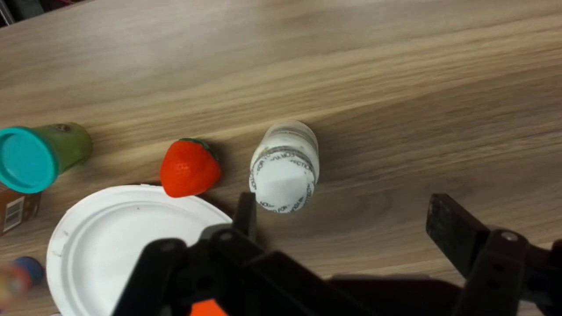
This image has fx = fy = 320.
How far from the camera would you say the plate is? Roughly is fine. Tell me briefly. Approximately 314 mm.
I'm curious how wide the printed cap is. Roughly is fine. Tell me briefly. 39 mm, roughly.
Give me the range from the camera to the printed cap. Roughly is fine. Tell me briefly. Looks like 191 mm.
